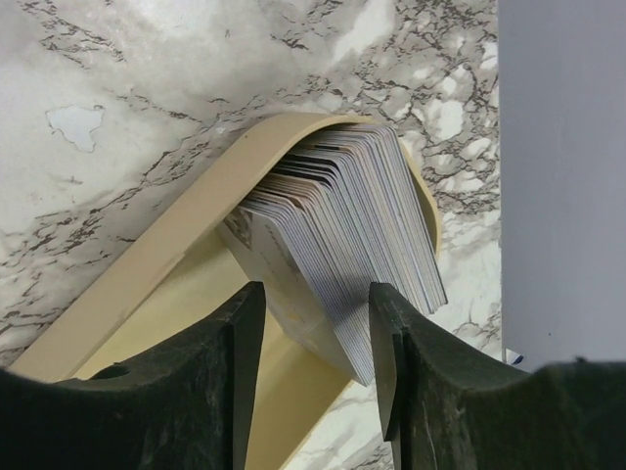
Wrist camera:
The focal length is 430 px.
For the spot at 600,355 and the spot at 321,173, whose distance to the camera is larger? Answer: The spot at 600,355.
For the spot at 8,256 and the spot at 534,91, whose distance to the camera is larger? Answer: The spot at 534,91.
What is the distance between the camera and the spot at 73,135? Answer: ~0.143 meters.
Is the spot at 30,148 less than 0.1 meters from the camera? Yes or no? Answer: No.
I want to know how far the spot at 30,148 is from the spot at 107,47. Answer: ~0.040 meters.
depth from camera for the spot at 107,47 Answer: ~0.141 meters.
